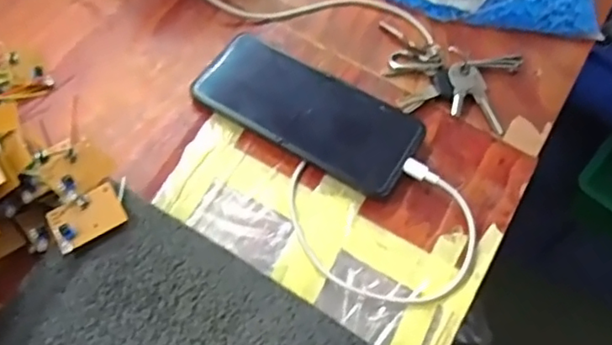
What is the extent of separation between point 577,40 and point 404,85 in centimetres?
17.1

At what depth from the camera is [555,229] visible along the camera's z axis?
1.076 m

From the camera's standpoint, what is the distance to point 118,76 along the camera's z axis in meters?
0.493

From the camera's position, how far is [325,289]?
1.328 ft

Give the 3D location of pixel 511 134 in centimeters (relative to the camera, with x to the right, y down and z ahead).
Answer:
(16.5, -3.1, 48.4)

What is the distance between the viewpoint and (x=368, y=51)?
1.712 ft

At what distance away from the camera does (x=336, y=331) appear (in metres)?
0.370

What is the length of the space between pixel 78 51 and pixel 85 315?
0.234m

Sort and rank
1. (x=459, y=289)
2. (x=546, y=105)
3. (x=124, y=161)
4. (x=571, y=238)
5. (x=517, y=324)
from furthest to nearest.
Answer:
(x=517, y=324) → (x=571, y=238) → (x=546, y=105) → (x=124, y=161) → (x=459, y=289)

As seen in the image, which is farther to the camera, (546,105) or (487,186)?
(546,105)

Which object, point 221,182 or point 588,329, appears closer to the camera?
point 221,182

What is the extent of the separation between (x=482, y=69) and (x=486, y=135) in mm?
66

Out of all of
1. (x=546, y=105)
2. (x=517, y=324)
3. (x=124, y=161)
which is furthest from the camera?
(x=517, y=324)

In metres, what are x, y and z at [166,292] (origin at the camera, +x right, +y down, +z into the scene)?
(-0.088, 0.075, 0.378)

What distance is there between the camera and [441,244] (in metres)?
0.431

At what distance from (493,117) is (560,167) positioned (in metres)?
0.589

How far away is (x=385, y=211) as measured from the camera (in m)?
0.440

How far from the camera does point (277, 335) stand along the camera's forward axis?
1.197ft

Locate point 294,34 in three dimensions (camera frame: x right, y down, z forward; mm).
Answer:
(-10, -120, 526)

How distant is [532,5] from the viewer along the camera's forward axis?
1.753 ft

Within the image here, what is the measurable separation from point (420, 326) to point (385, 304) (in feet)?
0.088

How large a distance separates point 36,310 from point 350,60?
308mm

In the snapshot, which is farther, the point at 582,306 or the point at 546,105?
the point at 582,306
